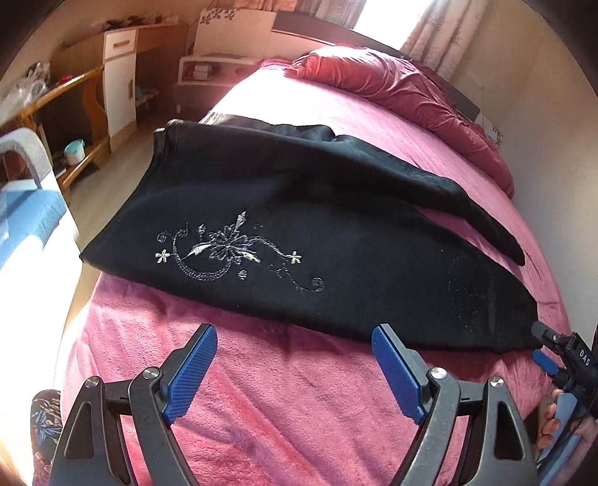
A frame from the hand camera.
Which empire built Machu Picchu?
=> The Inca Empire built Machu Picchu in the 15th century.
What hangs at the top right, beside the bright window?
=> A curtain
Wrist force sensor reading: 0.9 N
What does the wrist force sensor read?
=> 0.9 N
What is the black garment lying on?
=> A pink bed cover
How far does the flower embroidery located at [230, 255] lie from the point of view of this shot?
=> About 0.201 m
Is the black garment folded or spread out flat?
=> It is folded over lengthwise, with one leg on top of the other.
